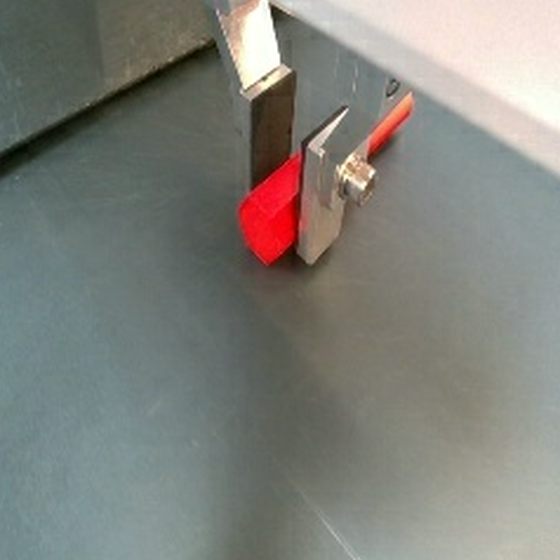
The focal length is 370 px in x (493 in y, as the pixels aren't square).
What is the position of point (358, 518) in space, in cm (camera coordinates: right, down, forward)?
(2.3, 5.1, 10.5)

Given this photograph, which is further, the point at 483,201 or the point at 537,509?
the point at 483,201

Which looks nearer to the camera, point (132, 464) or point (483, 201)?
point (132, 464)

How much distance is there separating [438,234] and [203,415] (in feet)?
0.373

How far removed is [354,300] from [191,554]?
0.277 feet

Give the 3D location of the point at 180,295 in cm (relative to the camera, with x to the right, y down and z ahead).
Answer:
(-3.7, 0.4, 13.5)

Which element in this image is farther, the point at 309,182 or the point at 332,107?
the point at 332,107

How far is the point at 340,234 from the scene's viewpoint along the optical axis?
15.5cm

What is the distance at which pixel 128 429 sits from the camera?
11.1cm

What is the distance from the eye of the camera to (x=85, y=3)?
0.554 feet

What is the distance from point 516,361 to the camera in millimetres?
135

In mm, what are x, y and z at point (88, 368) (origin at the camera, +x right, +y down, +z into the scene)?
(-64, 22, 119)

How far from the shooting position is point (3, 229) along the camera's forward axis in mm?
143

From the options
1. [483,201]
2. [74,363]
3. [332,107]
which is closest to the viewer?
[74,363]

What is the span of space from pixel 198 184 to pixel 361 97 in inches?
3.20

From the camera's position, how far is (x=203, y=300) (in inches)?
5.33

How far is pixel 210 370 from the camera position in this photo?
123 millimetres

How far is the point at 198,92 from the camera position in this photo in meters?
0.196

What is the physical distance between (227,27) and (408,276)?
97 mm

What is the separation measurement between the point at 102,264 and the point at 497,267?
0.159 meters

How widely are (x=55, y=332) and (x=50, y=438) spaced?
2.9 cm

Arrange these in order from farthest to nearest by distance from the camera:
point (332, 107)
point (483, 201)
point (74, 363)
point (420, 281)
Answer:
point (332, 107), point (483, 201), point (420, 281), point (74, 363)

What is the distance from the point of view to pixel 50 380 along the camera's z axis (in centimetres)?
11.6
